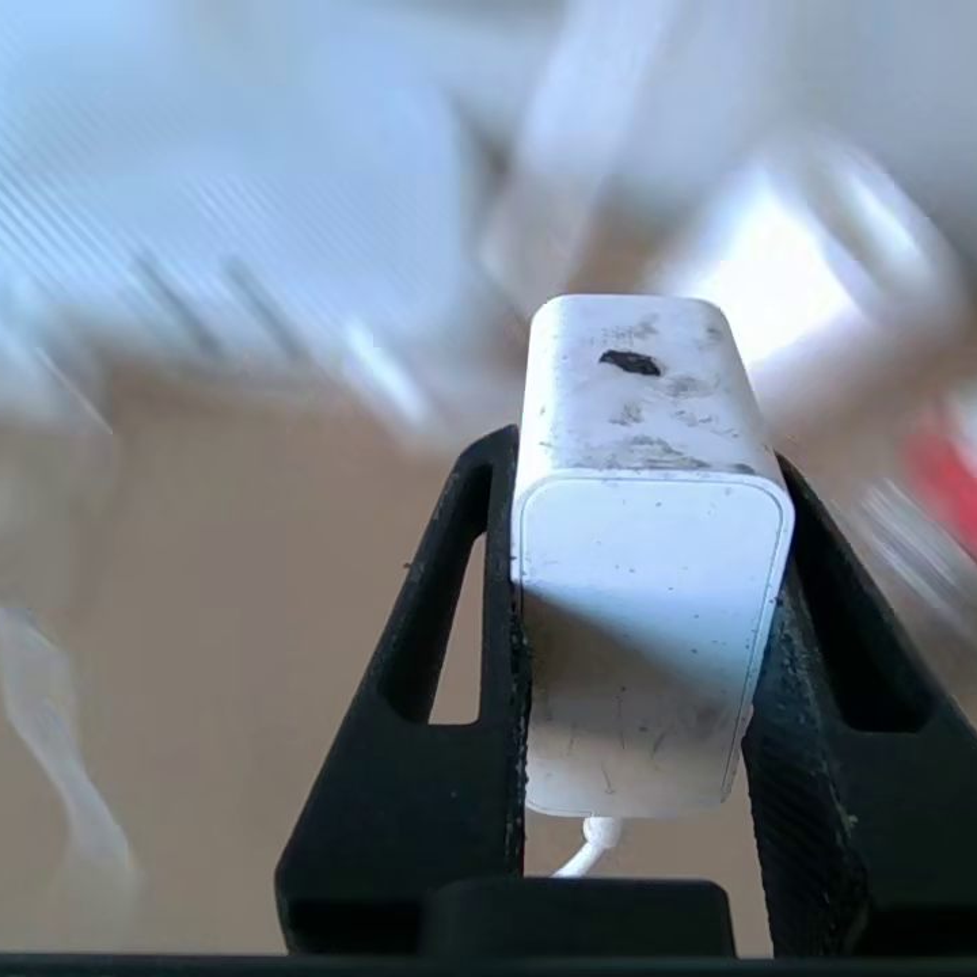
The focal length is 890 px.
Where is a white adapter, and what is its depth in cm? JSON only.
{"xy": [652, 510], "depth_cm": 9.3}
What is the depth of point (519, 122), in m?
0.38
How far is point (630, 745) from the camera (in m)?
0.11
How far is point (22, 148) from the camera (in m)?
0.30
